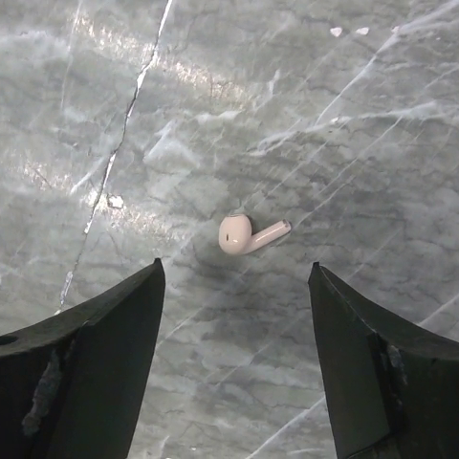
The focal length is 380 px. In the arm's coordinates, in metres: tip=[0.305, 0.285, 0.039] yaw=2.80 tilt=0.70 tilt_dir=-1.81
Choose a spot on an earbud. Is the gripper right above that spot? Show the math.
Earbud: at (236, 238)
Going straight down, the gripper lands at: (243, 257)
Error right in the image: about -0.003 m
Error up in the image: about 0.008 m
Image right, in the arm's axes = (cos(yaw), sin(yaw)) = (cos(2.80), sin(2.80)) = (-0.942, 0.335)
Image up, in the arm's axes = (-sin(yaw), cos(yaw)) = (-0.335, -0.942)
Move = error right * image right + error up * image up = -0.003 * (-0.942, 0.335) + 0.008 * (-0.335, -0.942) = (0.000, -0.009) m
Target = tip + move = (0.305, 0.285) + (0.000, -0.009) = (0.305, 0.276) m
Distance to move = sqrt(0.000^2 + (-0.009)^2) = 0.009 m
Lined up (within 0.02 m)? 0.009 < 0.02, so yes
